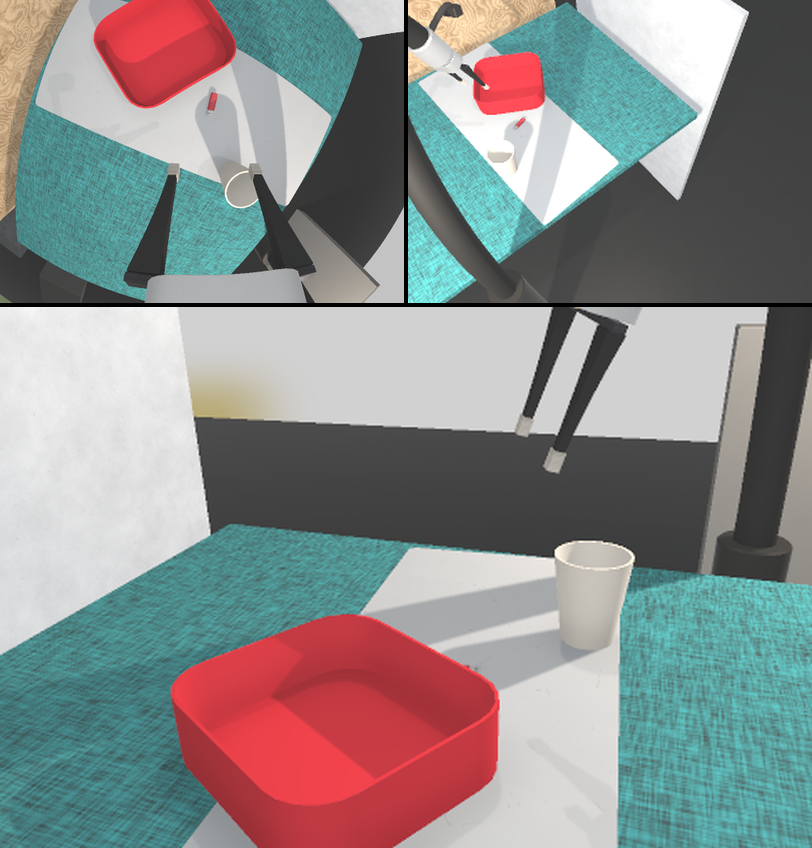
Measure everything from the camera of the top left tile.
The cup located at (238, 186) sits 0.404 m from the camera.
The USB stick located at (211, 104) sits 0.367 m from the camera.
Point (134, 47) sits 0.319 m from the camera.
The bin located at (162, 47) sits 0.328 m from the camera.
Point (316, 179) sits 1.404 m from the camera.
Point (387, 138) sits 1.499 m from the camera.
